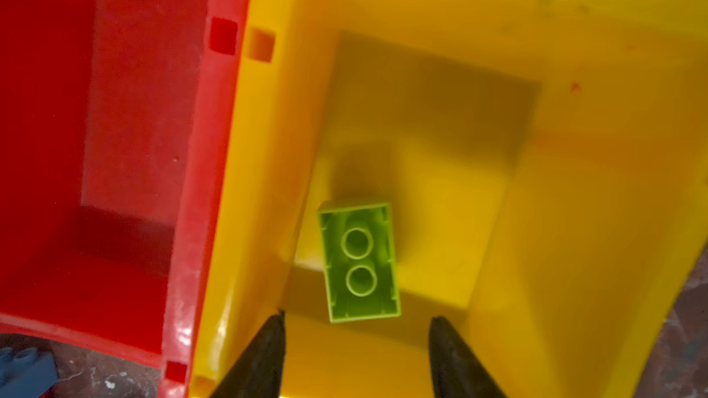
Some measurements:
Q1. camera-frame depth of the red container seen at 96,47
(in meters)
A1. Somewhere near 0.146 meters.

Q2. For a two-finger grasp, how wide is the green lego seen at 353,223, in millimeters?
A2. Somewhere near 30 millimeters.

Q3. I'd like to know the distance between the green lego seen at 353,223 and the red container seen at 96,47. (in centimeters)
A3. About 15.4 centimeters.

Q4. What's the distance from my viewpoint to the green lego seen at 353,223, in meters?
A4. Somewhere near 0.119 meters.

